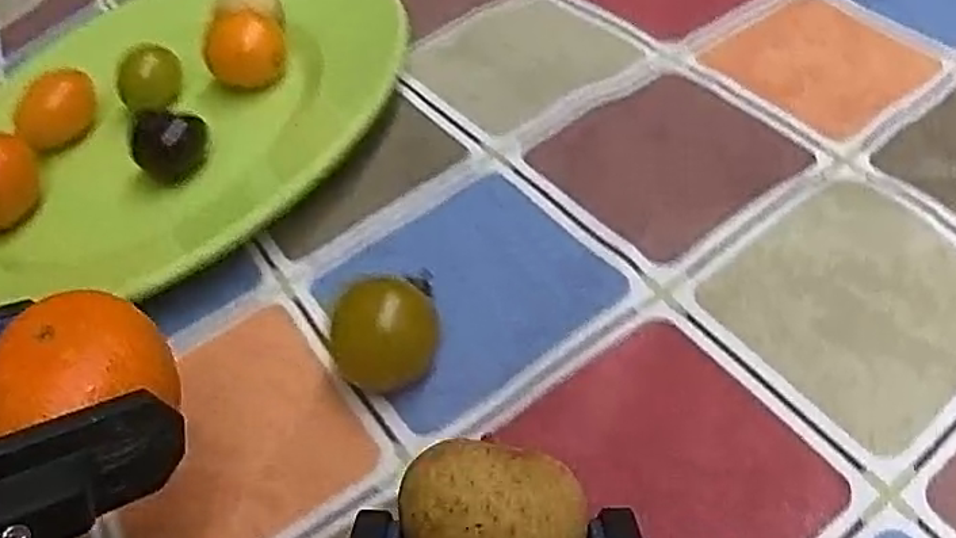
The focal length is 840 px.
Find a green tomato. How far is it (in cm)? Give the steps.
Position in the image: (386, 325)
Edge pixels: (384, 277), (384, 390)
Size in the image = 390 - 277 = 113 px
Physical size ≈ 2.7 cm
Distance = focal length × physical size / size in the image = 840 × 2.7 / 113 = 20.1 cm
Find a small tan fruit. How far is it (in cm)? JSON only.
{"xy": [492, 522], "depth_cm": 11.2}
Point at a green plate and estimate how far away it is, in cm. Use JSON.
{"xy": [109, 228], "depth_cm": 26.6}
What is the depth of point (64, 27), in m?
0.418
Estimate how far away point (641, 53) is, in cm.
28.2
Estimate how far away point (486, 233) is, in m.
0.235
